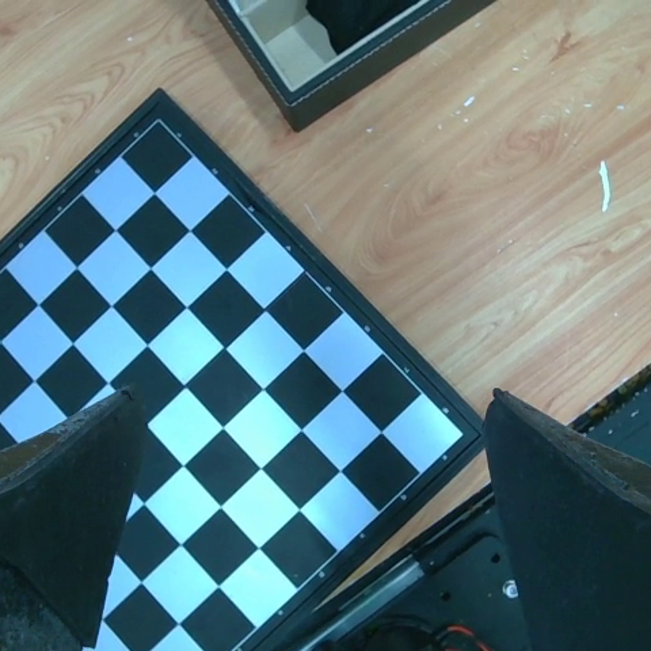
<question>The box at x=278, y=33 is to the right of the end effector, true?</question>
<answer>no</answer>
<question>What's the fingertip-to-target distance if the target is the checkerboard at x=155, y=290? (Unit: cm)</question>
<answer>approx. 25.9 cm</answer>
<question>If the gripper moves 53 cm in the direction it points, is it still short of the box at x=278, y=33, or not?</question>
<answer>no</answer>
